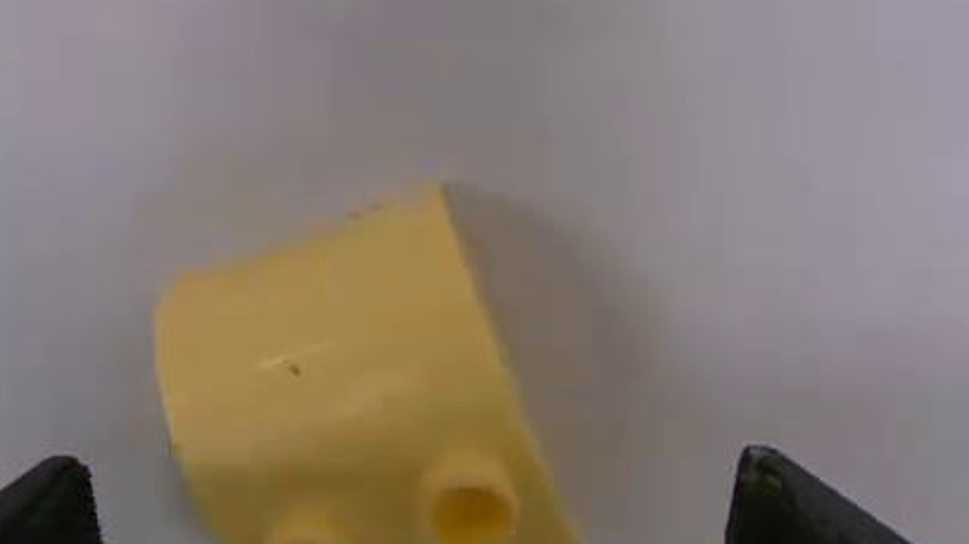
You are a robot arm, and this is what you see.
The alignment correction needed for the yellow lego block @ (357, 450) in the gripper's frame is 0.5 centimeters to the left and 1.6 centimeters up.
